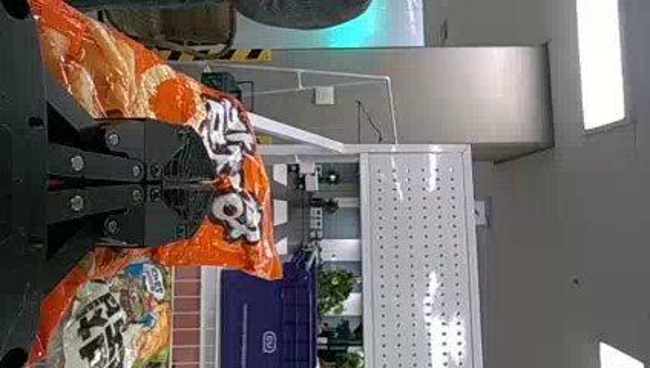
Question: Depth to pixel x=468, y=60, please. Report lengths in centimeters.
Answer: 228.7

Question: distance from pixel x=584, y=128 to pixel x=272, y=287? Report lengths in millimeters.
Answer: 1991

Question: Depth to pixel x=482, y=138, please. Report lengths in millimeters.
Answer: 2213

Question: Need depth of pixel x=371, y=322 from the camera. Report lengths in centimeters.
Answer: 53.8

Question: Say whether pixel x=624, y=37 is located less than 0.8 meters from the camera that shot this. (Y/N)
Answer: N

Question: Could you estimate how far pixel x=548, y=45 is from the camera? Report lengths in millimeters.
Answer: 2266

